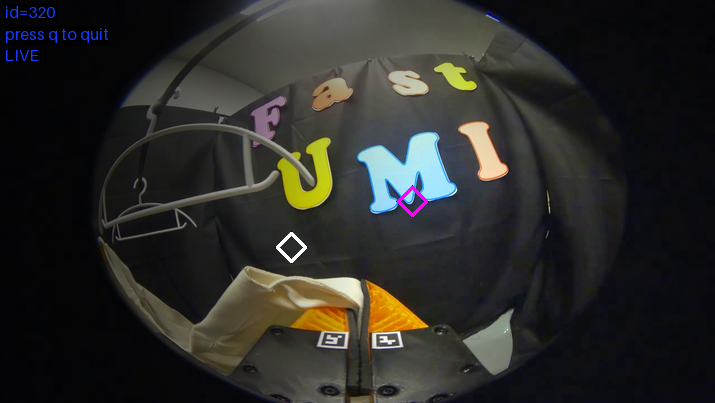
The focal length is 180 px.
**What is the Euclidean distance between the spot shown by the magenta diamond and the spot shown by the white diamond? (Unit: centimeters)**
~55 centimeters

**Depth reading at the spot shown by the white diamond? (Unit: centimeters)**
~72 centimeters

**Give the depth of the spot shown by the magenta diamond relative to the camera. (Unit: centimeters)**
~68 centimeters

